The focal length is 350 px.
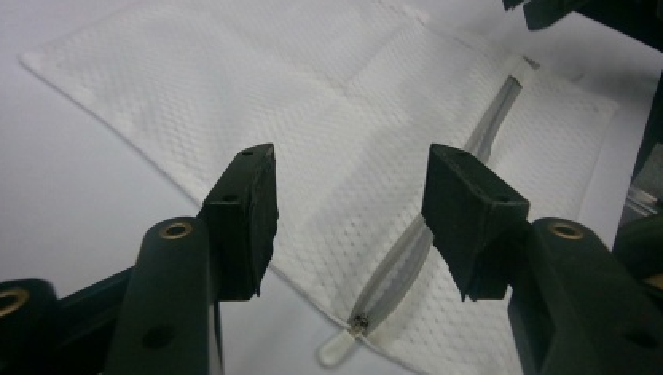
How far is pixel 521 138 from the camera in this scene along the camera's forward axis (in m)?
0.271

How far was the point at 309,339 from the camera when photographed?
173 mm

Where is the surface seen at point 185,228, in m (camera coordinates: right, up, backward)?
(-0.032, -0.009, -0.075)

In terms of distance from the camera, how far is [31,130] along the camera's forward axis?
222 mm

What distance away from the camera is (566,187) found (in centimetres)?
24.8

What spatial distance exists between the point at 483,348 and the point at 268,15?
0.312 meters

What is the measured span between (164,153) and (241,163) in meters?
0.152

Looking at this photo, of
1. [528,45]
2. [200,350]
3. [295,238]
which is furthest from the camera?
[528,45]

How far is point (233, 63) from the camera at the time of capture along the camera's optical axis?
27.5 centimetres

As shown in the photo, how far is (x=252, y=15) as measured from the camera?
315mm

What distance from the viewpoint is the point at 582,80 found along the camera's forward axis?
0.323 metres

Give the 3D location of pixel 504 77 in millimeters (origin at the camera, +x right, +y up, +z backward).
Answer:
(153, 98, -306)

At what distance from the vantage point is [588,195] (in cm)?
24.7

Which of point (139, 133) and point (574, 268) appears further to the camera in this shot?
point (139, 133)

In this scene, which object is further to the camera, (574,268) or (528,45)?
(528,45)

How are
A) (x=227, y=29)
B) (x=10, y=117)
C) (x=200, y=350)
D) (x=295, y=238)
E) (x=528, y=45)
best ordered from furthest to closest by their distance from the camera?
(x=528, y=45) → (x=227, y=29) → (x=10, y=117) → (x=295, y=238) → (x=200, y=350)

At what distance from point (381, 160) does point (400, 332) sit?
4.39 inches

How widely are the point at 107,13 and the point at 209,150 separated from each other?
0.599ft

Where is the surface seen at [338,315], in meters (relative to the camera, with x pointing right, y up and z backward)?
(0.004, -0.067, -0.181)

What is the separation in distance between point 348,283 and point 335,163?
3.20 inches

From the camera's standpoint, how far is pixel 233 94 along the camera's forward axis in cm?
25.6

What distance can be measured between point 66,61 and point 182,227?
0.265 m

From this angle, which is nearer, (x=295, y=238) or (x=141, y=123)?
(x=295, y=238)
